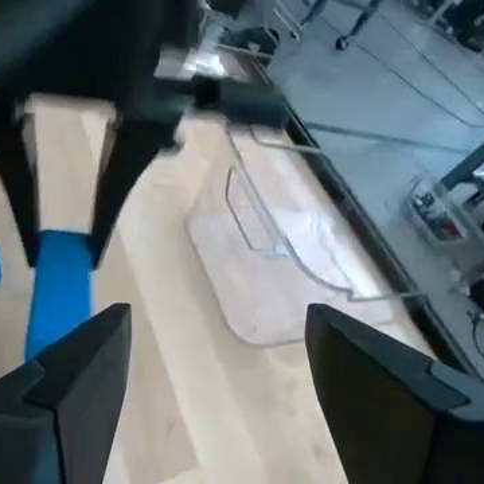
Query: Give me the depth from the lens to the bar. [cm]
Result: 17.0
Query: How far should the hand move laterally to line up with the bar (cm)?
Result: left: 5.8
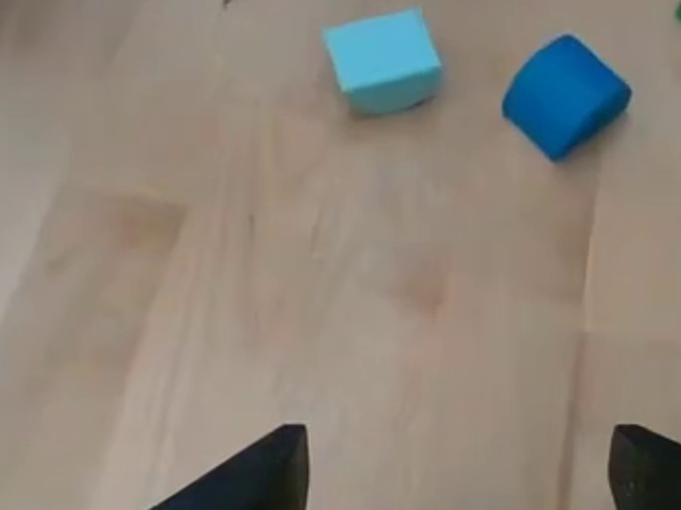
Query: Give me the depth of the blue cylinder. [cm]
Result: 21.8
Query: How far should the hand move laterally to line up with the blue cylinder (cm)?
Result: right: 4.8
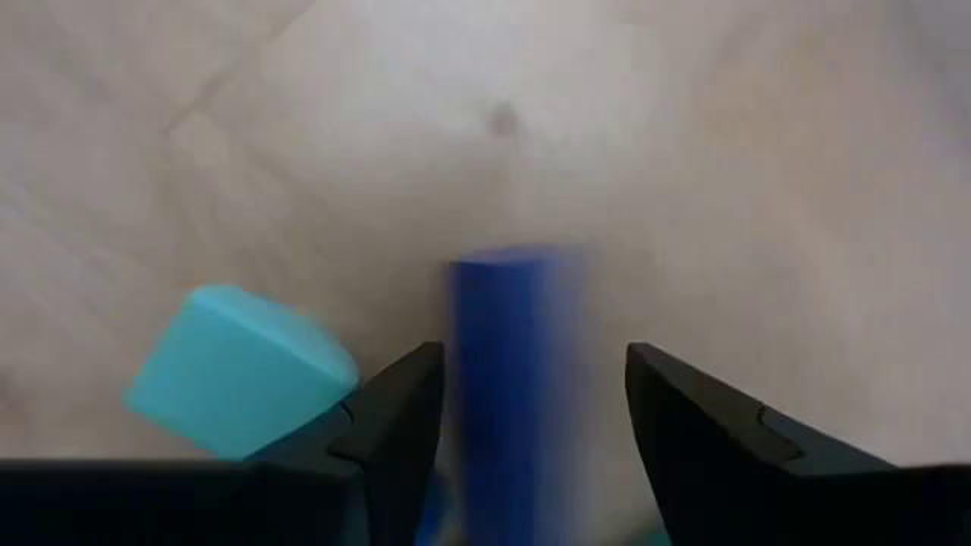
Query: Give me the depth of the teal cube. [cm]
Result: 9.7
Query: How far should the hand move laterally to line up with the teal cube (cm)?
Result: left: 6.1
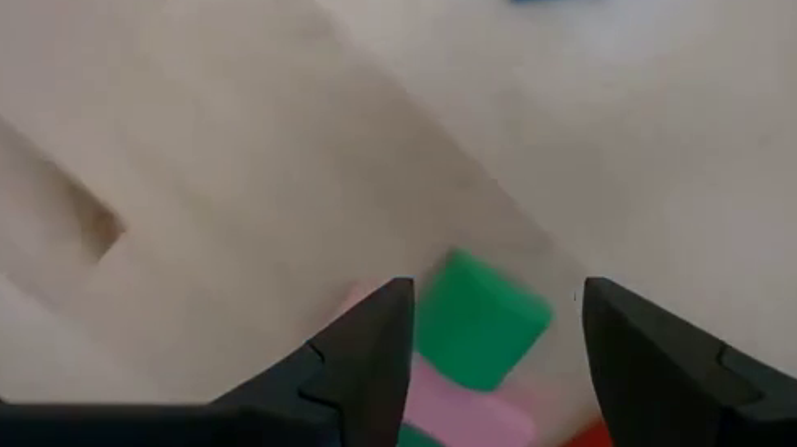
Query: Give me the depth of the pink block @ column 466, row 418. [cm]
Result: 17.8
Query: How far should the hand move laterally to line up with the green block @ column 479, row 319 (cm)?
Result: left: 0.2
